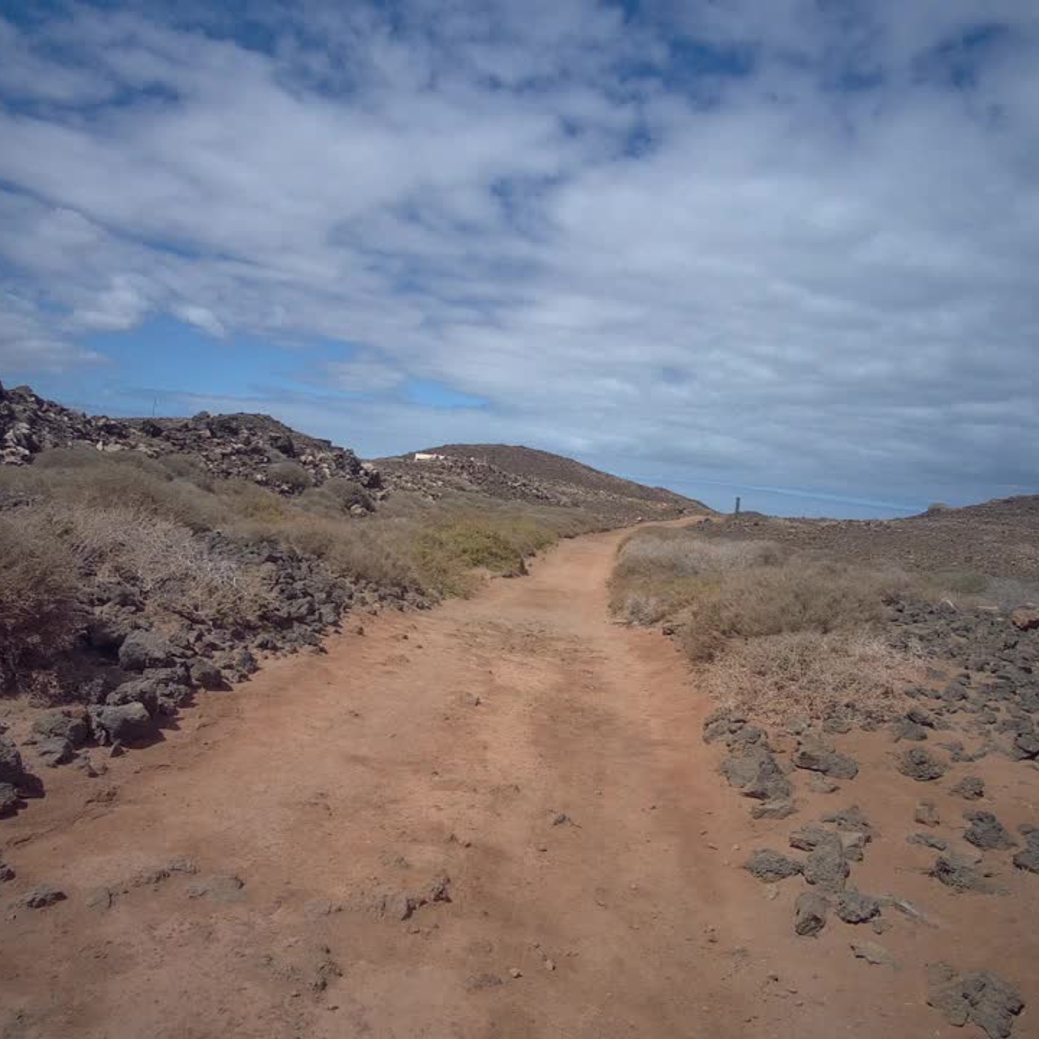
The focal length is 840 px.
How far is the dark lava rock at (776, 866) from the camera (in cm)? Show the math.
Edges: (748, 856), (800, 874)
Actual span ≈ 37.3 cm
Apparent span = √((800 − 748)² + (874 − 856)²) = 55 px
Depth = focal length × actual span ÷ apparent span = 840 × 37.3 ÷ 55 = 569.7 cm
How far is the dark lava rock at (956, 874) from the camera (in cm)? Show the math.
Edges: (931, 868), (983, 883)
Actual span ≈ 35.9 cm
Apparent span = √((983 − 931)² + (883 − 868)²) = 54 px
Depth = focal length × actual span ÷ apparent span = 840 × 35.9 ÷ 54 = 558.4 cm
